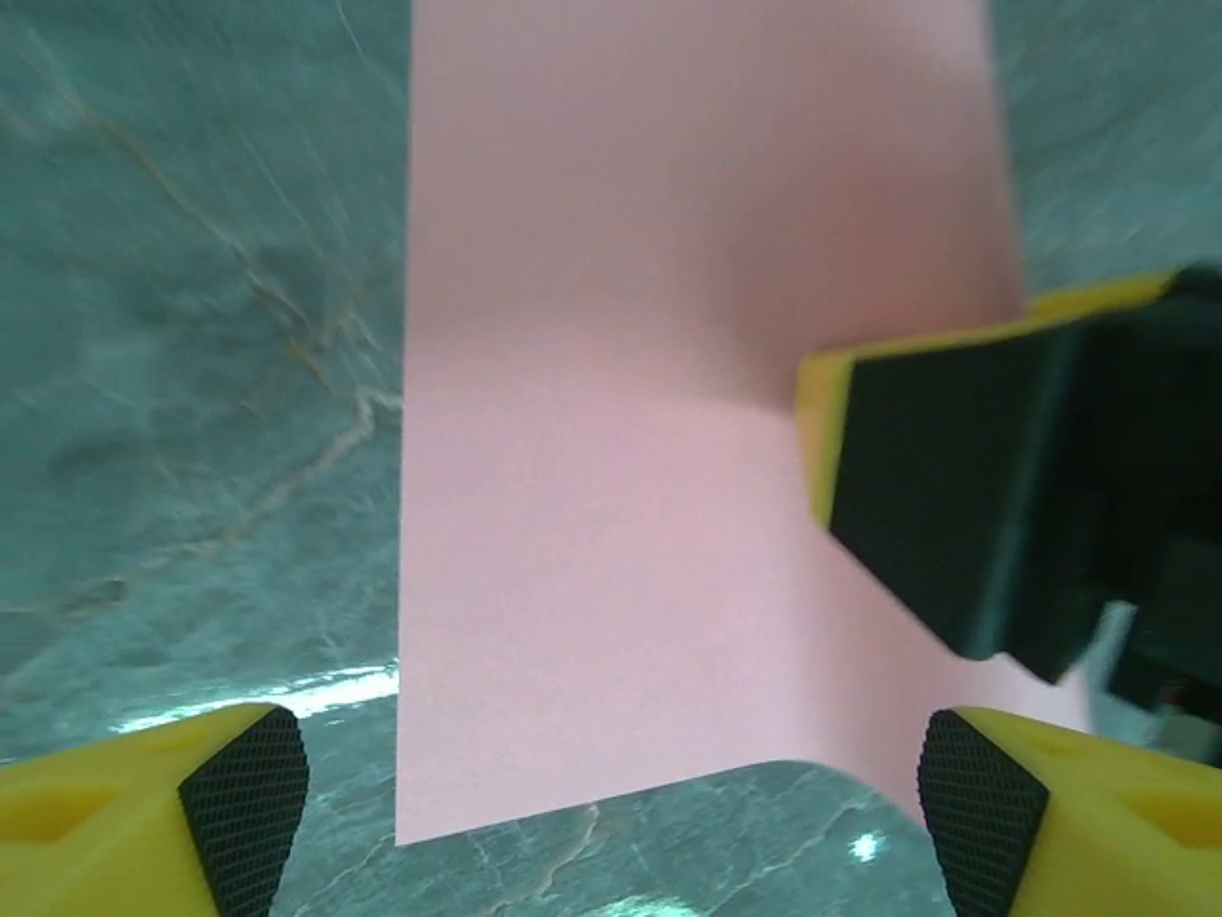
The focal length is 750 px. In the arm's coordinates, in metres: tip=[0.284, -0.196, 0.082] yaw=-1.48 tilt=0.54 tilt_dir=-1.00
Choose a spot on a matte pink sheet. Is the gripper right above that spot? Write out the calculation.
Matte pink sheet: at (676, 195)
Spot straight below the gripper: (447, 559)
Gap right in the image: about 0.057 m
Gap up in the image: about 0.076 m
Image right, in the arm's axes = (cos(yaw), sin(yaw)) = (cos(-1.48), sin(-1.48)) = (0.091, -0.996)
Image up, in the arm's axes = (-sin(yaw), cos(yaw)) = (0.996, 0.091)
Move = gap right * image right + gap up * image up = 0.057 * (0.091, -0.996) + 0.076 * (0.996, 0.091) = (0.081, -0.050) m
Goal = tip + move = (0.284, -0.196) + (0.081, -0.050) = (0.365, -0.246) m
Length of the move = sqrt(0.081^2 + (-0.050)^2) = 0.095 m
Lined up (within 0.02 m)? 0.095 >= 0.02, so no
